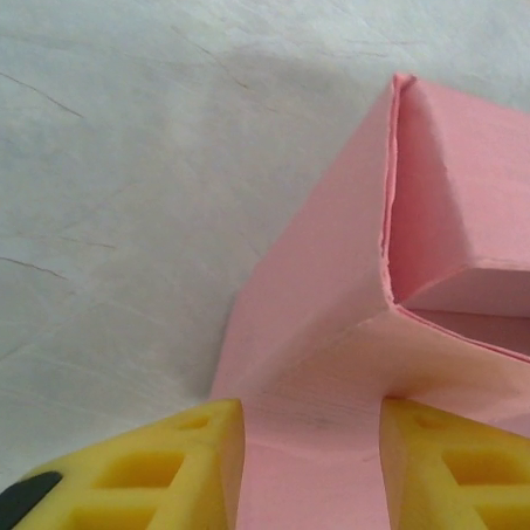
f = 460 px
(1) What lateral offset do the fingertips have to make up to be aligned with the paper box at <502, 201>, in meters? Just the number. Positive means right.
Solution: 0.028
